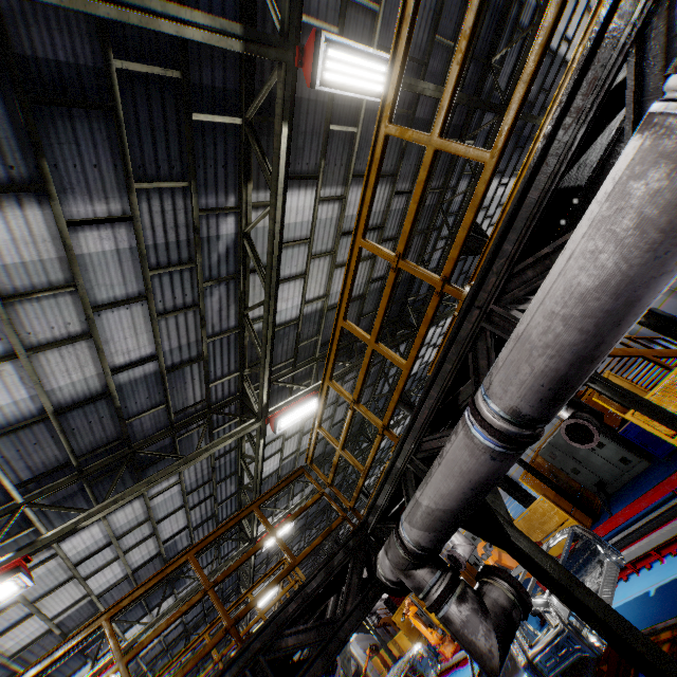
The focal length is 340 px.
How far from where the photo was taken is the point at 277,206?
562 centimetres

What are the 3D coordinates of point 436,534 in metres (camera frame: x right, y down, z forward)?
(0.92, 1.85, 3.20)

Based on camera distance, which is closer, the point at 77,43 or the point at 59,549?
the point at 77,43

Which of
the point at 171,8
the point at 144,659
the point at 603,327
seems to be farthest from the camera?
the point at 144,659

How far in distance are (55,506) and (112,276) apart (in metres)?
4.68

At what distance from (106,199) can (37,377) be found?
3078mm

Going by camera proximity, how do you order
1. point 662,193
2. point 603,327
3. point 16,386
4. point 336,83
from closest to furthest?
point 662,193 → point 603,327 → point 336,83 → point 16,386

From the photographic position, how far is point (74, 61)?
396 cm

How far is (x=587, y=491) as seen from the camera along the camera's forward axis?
1167cm

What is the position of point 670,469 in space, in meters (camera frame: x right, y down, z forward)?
(8.46, 3.33, 8.63)

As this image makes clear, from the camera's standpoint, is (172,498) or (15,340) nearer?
(15,340)

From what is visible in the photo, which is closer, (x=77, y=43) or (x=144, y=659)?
(x=77, y=43)

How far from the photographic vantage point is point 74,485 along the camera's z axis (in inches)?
284

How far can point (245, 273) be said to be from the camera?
7.18m

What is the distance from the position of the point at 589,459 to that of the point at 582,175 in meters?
11.1

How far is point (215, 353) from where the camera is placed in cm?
805

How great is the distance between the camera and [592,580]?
5660mm

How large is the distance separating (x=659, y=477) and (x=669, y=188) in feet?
36.3

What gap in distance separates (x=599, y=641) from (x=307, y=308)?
8299 millimetres

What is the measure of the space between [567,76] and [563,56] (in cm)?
1110

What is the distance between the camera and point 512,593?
3629 mm

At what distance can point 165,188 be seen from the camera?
5.37m

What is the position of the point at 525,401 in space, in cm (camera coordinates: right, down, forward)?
(118, 40, 214)
